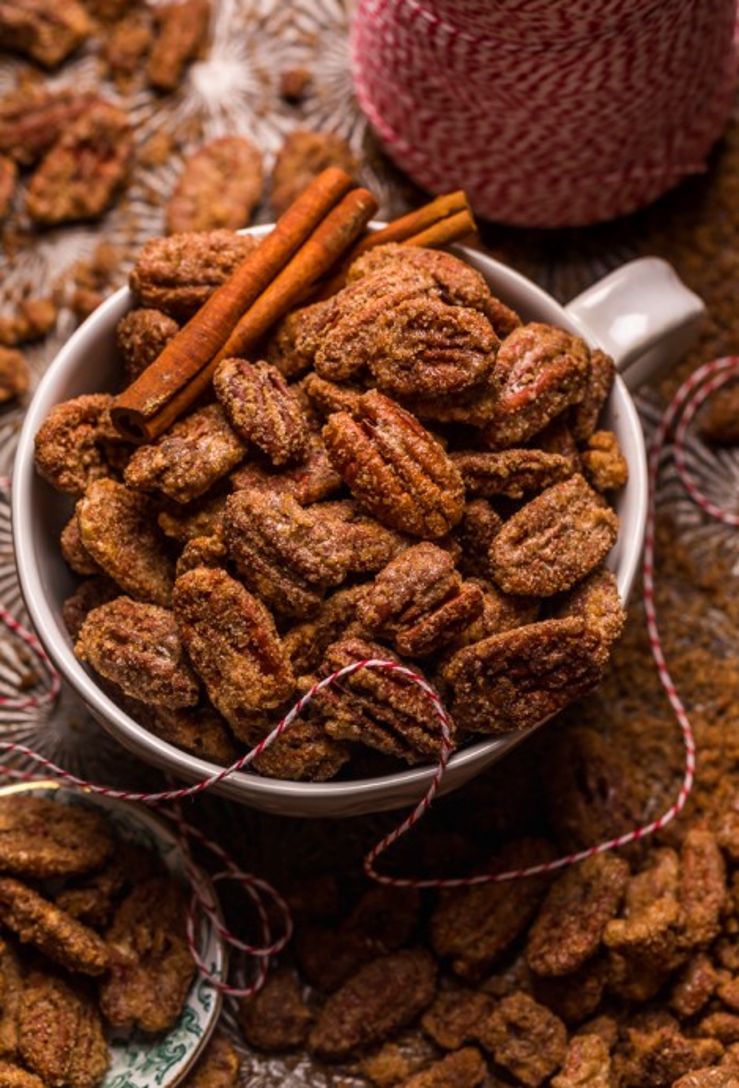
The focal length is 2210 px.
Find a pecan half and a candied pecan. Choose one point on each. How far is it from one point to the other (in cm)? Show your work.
Pecan half: at (523, 675), depth ≈ 44.6 cm
Candied pecan: at (412, 346), depth ≈ 44.7 cm
Difference in the image plane ≈ 7.0 cm
Depth difference = 44.7 − 44.6 = 0.1 cm
Total distance = √(difference in the image plane² + depth difference²) = √(7.0² + 0.1²) = 7.0 cm
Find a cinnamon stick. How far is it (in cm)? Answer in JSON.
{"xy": [224, 309], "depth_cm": 46.9}
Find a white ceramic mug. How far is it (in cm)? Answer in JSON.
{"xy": [93, 365], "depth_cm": 48.6}
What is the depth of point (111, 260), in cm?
56.7
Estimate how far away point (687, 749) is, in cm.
53.5
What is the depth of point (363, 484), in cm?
44.4
